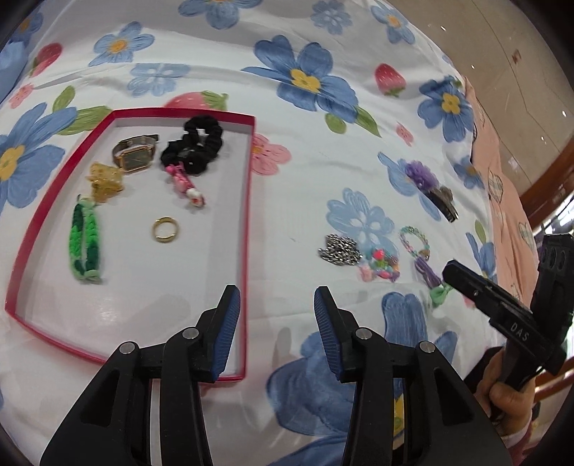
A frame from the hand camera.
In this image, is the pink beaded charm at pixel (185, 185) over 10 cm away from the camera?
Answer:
yes
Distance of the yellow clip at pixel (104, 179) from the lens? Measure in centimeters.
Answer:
16.2 cm
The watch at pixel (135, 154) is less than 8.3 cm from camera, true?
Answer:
no
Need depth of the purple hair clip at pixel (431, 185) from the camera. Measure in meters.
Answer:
0.369 m
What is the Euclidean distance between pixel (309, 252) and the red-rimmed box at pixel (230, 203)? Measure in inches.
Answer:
3.6 in
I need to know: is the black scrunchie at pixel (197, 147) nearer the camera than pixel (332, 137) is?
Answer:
yes
